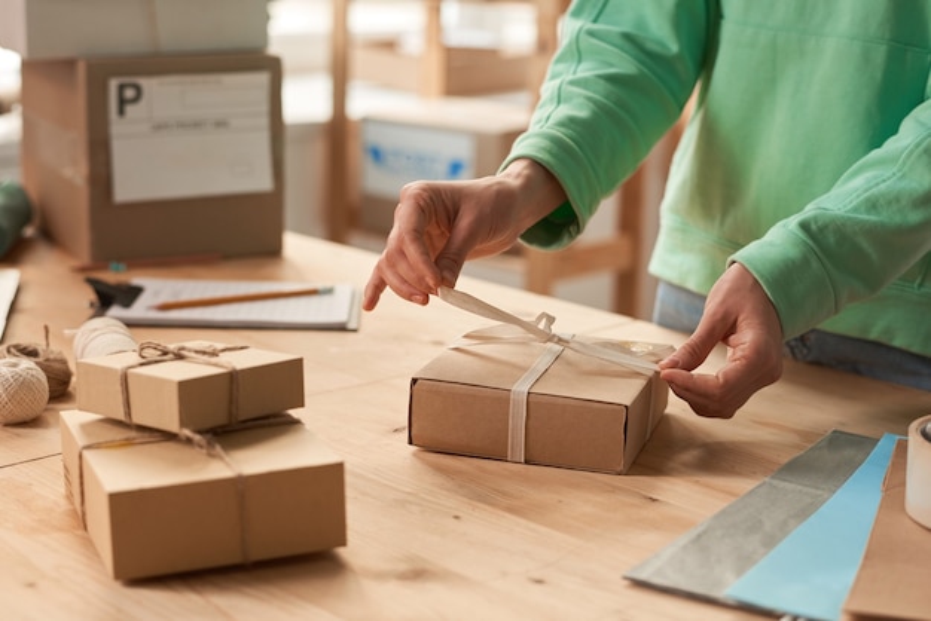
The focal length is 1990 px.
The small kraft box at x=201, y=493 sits 4.8 feet from the camera.
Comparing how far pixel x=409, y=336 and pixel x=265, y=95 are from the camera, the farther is pixel x=265, y=95.
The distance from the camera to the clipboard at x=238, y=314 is 6.8 feet.
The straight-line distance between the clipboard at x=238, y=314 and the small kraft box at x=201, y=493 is 2.0 feet.
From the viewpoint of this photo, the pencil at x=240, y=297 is 6.9 feet away.
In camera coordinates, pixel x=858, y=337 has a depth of 6.4 feet.
